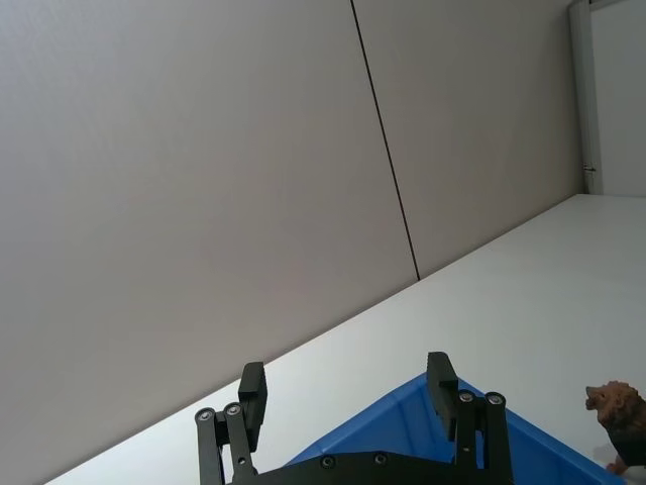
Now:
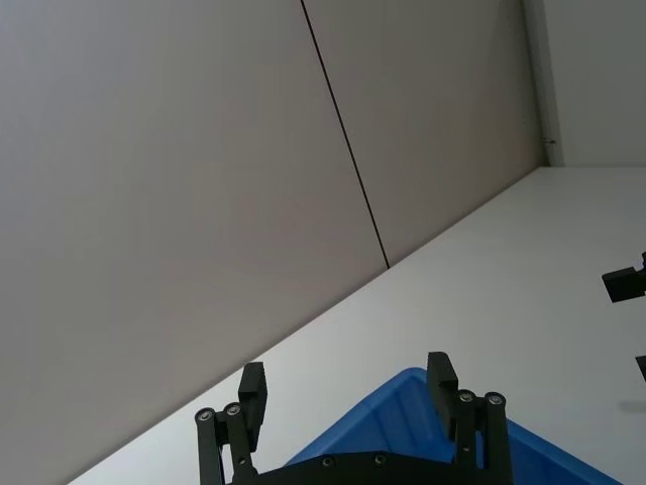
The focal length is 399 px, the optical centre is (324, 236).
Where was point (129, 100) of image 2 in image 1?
[194, 104]
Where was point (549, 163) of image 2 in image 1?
[588, 190]
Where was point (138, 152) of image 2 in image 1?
[198, 151]
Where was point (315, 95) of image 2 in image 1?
[361, 110]
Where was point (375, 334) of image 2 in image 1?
[402, 341]
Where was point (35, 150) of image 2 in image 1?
[111, 143]
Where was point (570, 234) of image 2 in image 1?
[604, 261]
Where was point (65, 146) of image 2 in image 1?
[136, 141]
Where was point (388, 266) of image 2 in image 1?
[418, 278]
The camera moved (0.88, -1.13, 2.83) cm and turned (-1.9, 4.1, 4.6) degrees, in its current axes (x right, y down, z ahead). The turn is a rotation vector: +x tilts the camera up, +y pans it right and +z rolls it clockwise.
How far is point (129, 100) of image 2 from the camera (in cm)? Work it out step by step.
In image 1: (194, 104)
Lens distortion: small
Corrected for the turn = (194, 104) rotated by (1.9, -4.1, -4.6) degrees = (149, 98)
Shift in x = 149 - 129 = 20 px
Pixels from centre = 149 - 324 = -175 px
Depth = (focal length * move right - pixels from centre * move ahead) / shift = (399 * 0.88 - (-175) * 2.83) / 20 = (351.12 - (-495.25)) / 20 = 846.37 / 20 = 42.3 cm
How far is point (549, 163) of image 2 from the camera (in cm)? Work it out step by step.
In image 1: (588, 190)
Lens distortion: small
Corrected for the turn = (588, 190) rotated by (1.9, -4.1, -4.6) degrees = (545, 160)
Shift in x = 545 - 549 = -4 px, too small to triangulate
Estimated depth ≈ 79.1 cm
